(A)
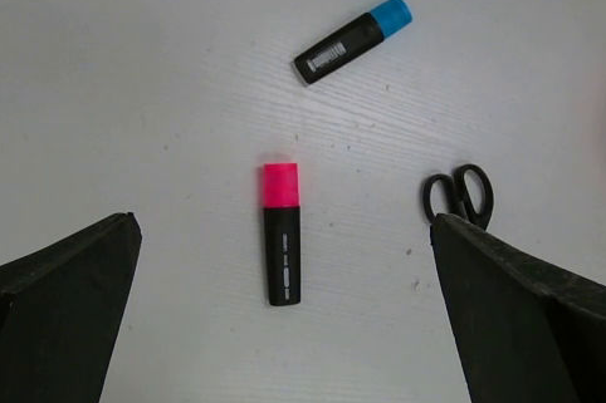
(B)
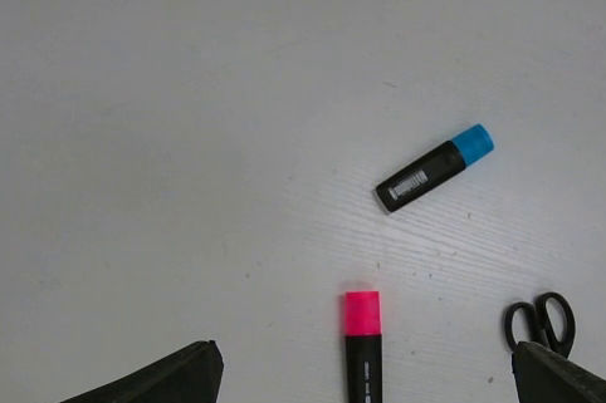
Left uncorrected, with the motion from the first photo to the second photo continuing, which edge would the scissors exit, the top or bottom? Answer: bottom
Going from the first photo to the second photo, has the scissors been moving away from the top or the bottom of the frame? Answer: the top
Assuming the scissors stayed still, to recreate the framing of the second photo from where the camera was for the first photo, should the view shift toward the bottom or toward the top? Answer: toward the top
